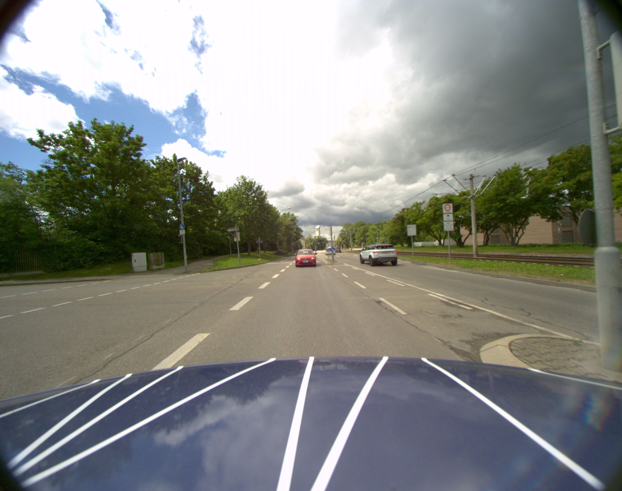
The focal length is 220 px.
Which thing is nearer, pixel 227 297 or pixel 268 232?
pixel 227 297

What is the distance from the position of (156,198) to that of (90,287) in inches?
471

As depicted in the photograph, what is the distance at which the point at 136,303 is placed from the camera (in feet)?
24.1

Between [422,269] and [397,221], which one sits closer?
[422,269]

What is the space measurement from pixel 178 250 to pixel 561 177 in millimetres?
38517

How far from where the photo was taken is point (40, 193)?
686 inches

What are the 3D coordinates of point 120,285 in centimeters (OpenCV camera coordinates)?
(-1028, 203, 1173)

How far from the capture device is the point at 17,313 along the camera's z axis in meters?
6.56

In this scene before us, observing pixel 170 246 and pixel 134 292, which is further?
pixel 170 246

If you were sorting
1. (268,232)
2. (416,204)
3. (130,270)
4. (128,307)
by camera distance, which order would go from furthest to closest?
(416,204)
(268,232)
(130,270)
(128,307)

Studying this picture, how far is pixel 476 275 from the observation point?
33.1 ft

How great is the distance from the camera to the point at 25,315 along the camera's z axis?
20.6ft

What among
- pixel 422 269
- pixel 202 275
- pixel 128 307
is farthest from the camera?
pixel 202 275

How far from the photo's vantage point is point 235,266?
18869mm

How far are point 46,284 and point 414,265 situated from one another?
23107 mm

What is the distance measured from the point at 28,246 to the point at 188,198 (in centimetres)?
1780

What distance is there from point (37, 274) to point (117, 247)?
4695 mm

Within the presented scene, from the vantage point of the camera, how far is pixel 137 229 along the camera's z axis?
64.0 ft

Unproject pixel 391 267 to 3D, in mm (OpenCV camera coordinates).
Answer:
(5729, 1398, 15813)

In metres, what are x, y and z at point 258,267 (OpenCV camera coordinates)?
(-5.05, 1.79, 20.44)

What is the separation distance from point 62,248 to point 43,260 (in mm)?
1200

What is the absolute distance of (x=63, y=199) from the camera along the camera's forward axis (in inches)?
754

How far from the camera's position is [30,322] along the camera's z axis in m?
5.62
